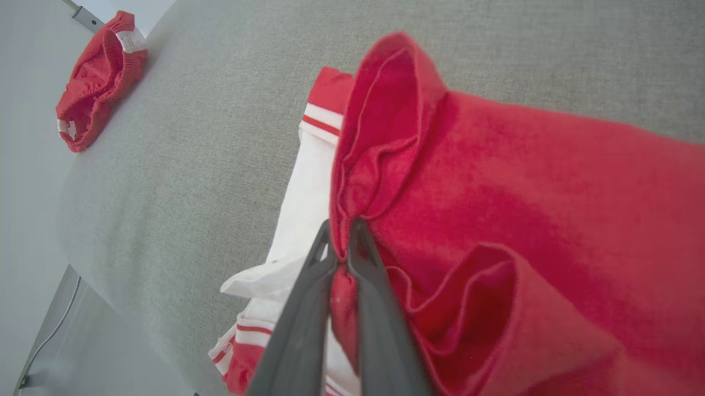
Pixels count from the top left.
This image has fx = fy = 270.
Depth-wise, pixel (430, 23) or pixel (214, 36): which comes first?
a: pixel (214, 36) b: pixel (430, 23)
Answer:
b
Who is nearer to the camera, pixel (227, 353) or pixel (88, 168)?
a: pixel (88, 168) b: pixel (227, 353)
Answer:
b
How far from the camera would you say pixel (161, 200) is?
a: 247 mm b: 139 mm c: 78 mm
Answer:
a
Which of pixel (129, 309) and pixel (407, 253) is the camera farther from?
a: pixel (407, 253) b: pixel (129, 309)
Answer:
b
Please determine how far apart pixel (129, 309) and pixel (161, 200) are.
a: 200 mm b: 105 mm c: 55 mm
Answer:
b
